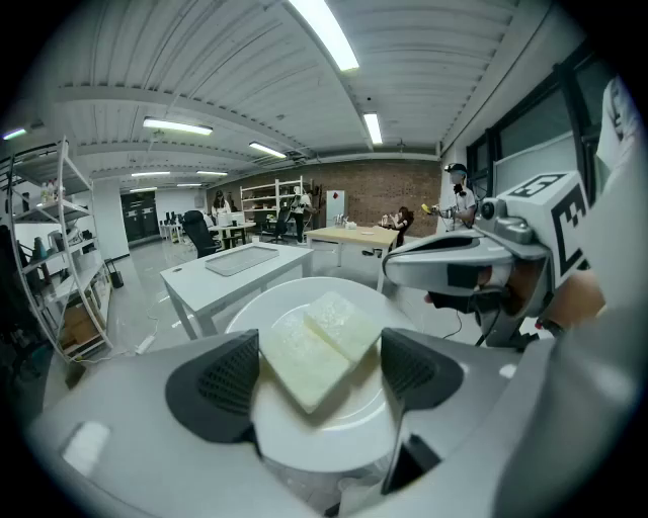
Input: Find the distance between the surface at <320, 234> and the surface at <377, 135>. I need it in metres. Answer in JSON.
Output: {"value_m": 2.024}
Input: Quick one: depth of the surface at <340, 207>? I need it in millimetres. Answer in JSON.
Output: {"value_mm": 3387}
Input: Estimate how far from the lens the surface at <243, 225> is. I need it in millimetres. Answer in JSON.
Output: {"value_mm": 2293}
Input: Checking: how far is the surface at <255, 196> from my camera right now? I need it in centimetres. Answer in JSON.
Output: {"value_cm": 458.6}
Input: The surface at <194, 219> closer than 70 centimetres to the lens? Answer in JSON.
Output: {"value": false}
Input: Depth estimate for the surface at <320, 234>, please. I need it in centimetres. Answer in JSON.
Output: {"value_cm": 143.7}
